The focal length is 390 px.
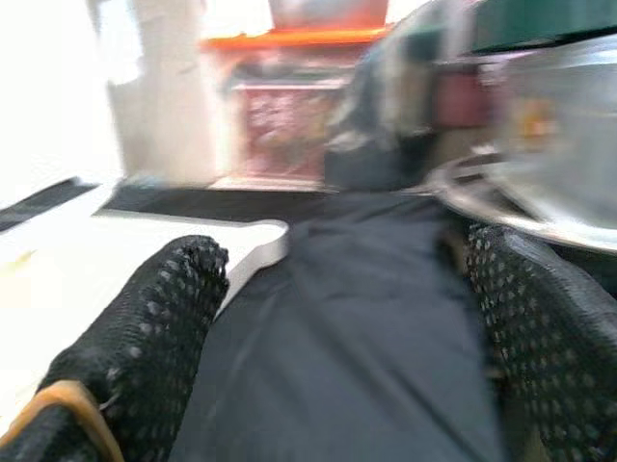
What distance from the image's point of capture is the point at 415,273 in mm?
459

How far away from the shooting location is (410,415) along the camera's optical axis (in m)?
0.283

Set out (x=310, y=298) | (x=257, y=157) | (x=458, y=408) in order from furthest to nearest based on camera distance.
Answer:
(x=257, y=157) > (x=310, y=298) > (x=458, y=408)

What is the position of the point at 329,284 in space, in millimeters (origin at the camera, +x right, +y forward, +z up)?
(27, 447, -67)

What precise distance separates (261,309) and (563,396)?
360 millimetres

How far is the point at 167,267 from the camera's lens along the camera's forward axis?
0.077 metres

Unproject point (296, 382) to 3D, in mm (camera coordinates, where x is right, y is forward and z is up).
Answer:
(-7, 314, -126)

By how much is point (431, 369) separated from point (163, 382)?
0.997 ft

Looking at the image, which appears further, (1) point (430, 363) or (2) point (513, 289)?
(1) point (430, 363)

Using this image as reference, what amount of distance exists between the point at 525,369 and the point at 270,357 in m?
0.292

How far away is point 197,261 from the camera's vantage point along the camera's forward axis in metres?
0.085

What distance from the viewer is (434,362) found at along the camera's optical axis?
0.331 meters

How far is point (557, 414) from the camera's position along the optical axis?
0.215 ft

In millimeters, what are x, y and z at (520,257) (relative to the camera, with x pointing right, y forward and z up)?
(43, 78, -6)

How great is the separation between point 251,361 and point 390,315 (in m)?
0.146

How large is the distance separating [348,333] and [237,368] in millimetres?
106

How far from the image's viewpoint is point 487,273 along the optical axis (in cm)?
8.8

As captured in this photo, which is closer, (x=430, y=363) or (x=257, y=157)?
(x=430, y=363)

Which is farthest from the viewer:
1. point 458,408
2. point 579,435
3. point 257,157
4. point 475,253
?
point 257,157

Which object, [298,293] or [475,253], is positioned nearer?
[475,253]

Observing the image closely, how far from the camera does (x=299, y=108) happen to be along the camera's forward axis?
2.521ft

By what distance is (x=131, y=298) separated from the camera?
0.224 ft

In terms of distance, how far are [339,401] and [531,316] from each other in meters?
0.252
